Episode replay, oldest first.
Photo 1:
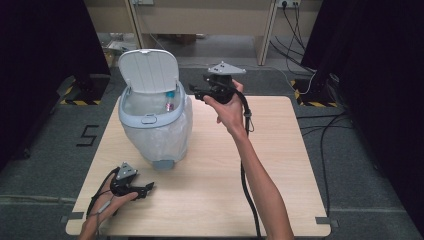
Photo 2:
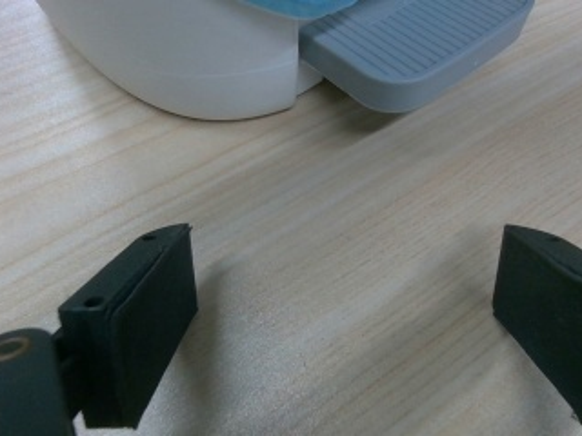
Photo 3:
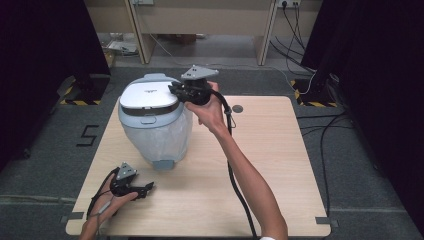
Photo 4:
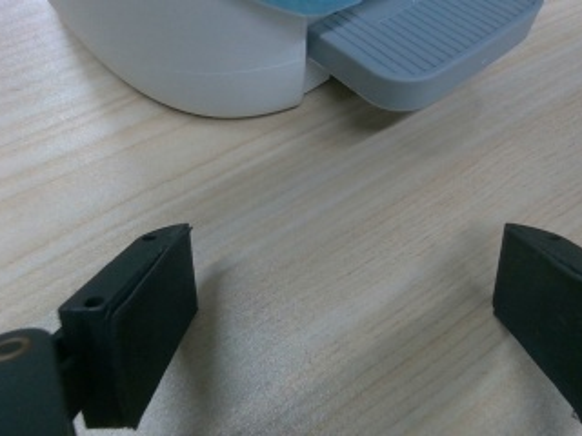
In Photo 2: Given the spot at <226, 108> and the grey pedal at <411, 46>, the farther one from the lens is the spot at <226, 108>.
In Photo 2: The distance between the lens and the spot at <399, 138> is fourteen centimetres.
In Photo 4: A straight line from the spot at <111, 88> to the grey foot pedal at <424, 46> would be twelve centimetres long.
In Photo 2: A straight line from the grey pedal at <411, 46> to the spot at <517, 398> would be ten centimetres long.
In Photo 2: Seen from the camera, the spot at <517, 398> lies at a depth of ten centimetres.
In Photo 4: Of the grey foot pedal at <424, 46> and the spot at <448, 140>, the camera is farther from the spot at <448, 140>.
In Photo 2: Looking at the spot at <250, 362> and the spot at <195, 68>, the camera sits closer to the spot at <250, 362>.
